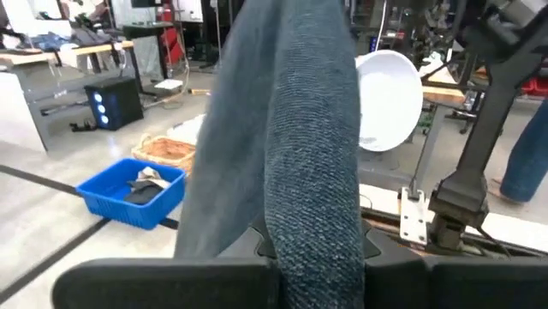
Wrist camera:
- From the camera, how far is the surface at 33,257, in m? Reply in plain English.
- About 1.56 metres.
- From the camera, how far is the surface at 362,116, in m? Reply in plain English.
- About 0.39 metres.
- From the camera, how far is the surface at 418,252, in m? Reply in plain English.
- About 0.55 metres.
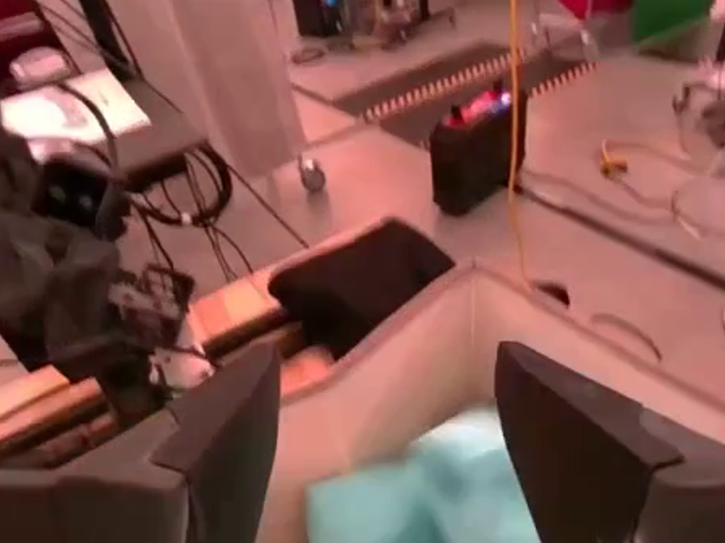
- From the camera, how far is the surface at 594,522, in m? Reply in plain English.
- About 0.07 metres.
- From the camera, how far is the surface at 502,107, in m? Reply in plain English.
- About 2.12 metres.
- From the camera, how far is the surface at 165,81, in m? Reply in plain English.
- About 1.87 metres.
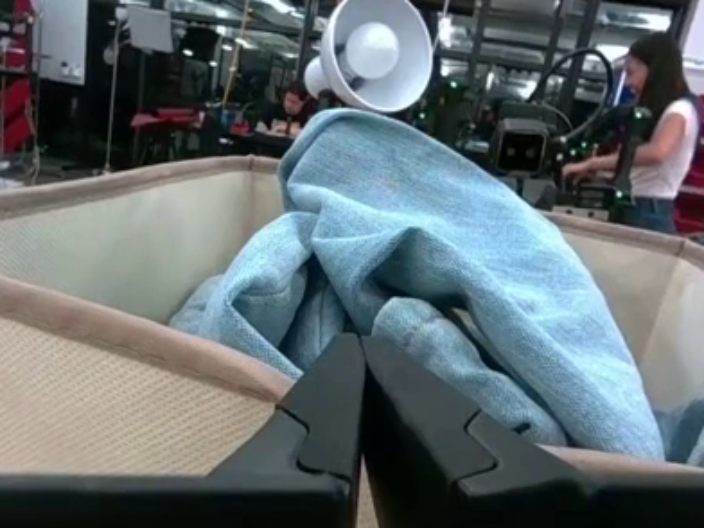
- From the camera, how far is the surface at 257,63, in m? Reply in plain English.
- About 4.27 metres.
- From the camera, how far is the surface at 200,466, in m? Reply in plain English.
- About 0.15 metres.
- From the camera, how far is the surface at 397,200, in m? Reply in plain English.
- About 0.30 metres.
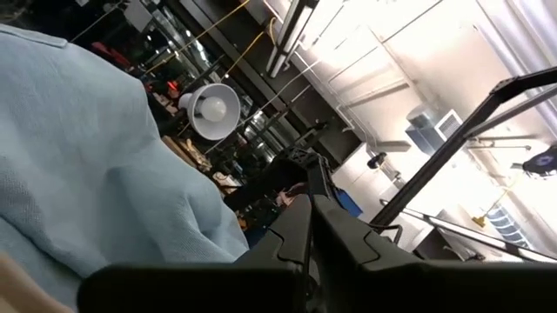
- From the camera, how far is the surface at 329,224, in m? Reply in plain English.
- About 0.08 metres.
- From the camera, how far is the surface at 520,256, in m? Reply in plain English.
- About 2.64 metres.
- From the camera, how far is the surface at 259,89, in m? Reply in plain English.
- About 4.94 metres.
